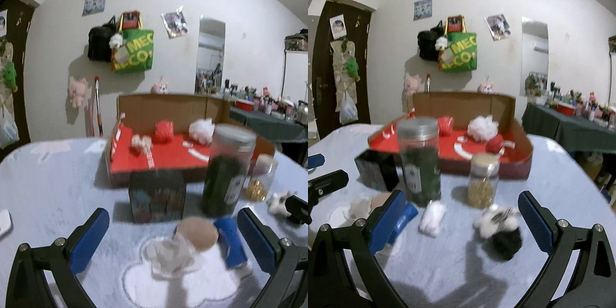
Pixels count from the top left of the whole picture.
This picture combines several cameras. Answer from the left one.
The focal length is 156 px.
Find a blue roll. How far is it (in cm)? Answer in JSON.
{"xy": [231, 240], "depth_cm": 16.5}
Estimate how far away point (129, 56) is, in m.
0.921
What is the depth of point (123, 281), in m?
0.125
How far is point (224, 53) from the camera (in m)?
1.221
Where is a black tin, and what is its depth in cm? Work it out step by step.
Position in the image: (157, 196)
Endpoints: (129, 197), (185, 194)
Apparent size = sqrt((185 - 129)^2 + (197 - 194)^2) = 56 px
True size: about 6.7 cm
Distance = focal length * true size / apparent size = 156 * 6.7 / 56 = 18.7 cm
